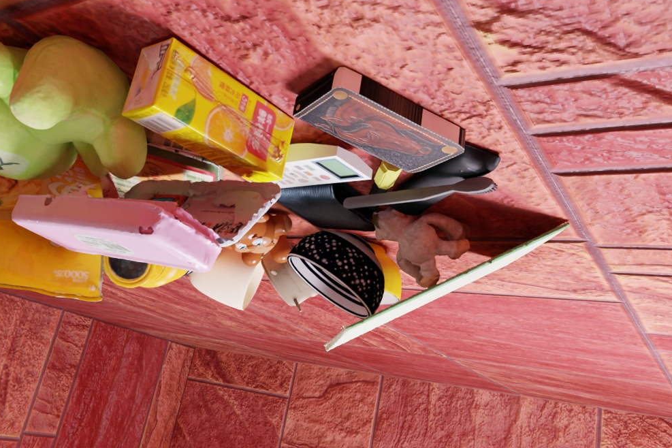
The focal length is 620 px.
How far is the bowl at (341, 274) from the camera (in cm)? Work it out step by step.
Edges: (299, 241), (381, 302)
True size ≈ 11.9 cm
Apparent size = √((381 - 299)² + (302 - 241)²) = 102 px
Depth = focal length × true size / apparent size = 620 × 11.9 / 102 = 72.3 cm
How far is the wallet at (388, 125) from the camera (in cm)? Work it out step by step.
Edges: (309, 86), (453, 158)
True size ≈ 12.6 cm
Apparent size = √((453 - 309)² + (158 - 86)²) = 161 px
Depth = focal length × true size / apparent size = 620 × 12.6 / 161 = 48.5 cm
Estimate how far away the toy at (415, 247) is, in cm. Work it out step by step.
Edges: (374, 215), (439, 279)
True size ≈ 9.8 cm
Apparent size = √((439 - 374)² + (279 - 215)²) = 91 px
Depth = focal length × true size / apparent size = 620 × 9.8 / 91 = 66.8 cm
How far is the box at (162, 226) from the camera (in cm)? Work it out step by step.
Edges: (11, 213), (265, 213)
True size ≈ 20.7 cm
Apparent size = 265 - 11 = 254 px
Depth = focal length × true size / apparent size = 620 × 20.7 / 254 = 50.5 cm
